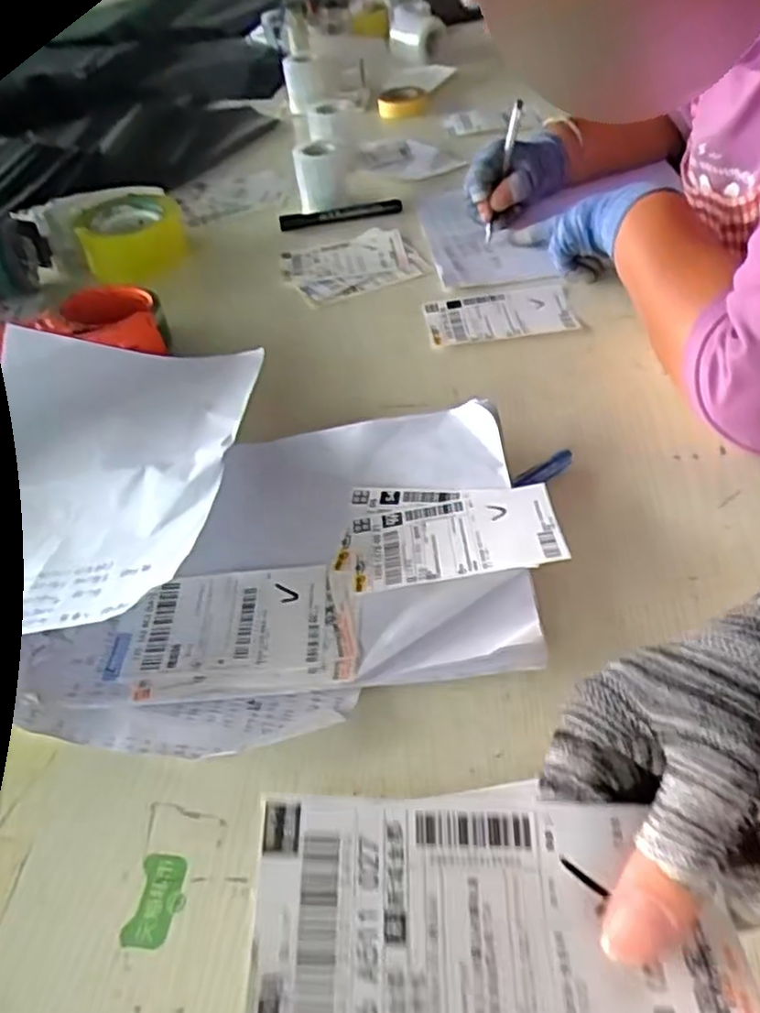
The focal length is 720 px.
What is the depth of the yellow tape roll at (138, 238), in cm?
74.3
